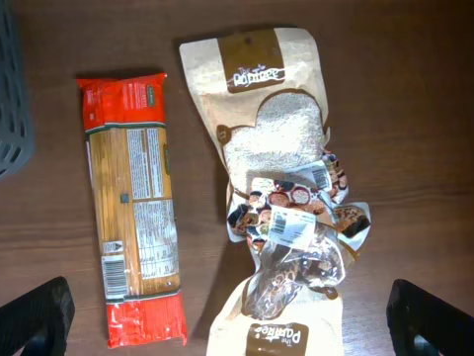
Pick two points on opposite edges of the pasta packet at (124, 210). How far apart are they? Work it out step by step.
Actual span ≈ 8.1 cm
Edge pixels: (96, 213), (173, 207)
Span in the image = √((173 − 96)² + (213 − 207)²) = 77 px
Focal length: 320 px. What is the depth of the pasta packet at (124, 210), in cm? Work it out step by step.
Depth = focal length × actual span / span in the image = 320 × 8.1 / 77 = 33.7 cm
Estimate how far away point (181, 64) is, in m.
0.385
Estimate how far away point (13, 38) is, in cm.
34.0
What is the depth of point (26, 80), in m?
0.361
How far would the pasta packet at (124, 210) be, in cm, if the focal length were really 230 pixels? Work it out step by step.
Depth = focal length × actual span / span in the image = 230 × 8.1 / 77 = 24.2 cm
